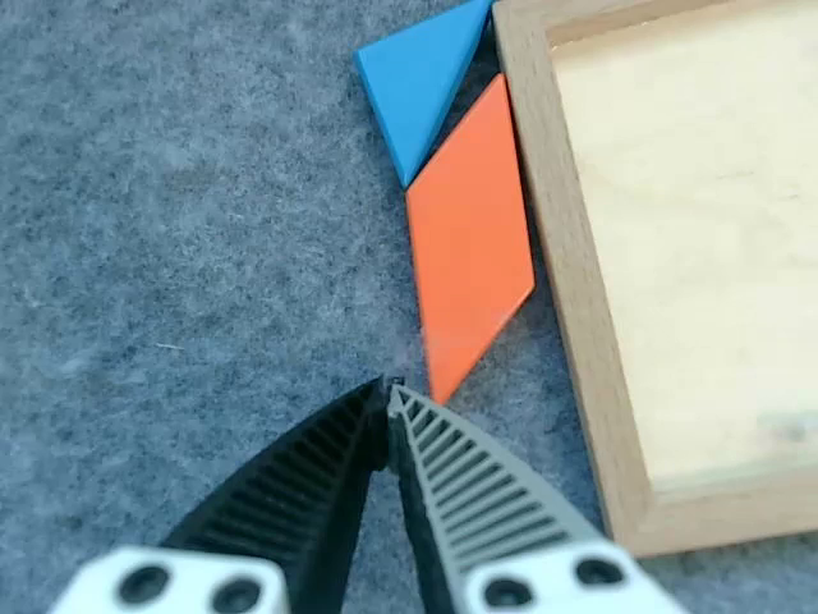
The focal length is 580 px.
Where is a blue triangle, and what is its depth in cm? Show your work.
Pixel: (413, 70)
Edge pixels: (357, 52), (454, 96)
Apparent size = √((454 - 357)² + (96 - 52)²) = 107 px
Real size ≈ 2.4 cm
Distance = focal length × real size / apparent size = 580 × 2.4 / 107 = 13.0 cm
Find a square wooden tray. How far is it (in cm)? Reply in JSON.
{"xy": [666, 115], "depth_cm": 12.5}
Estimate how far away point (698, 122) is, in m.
0.126
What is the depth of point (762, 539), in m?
0.121
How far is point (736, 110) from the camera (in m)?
0.125
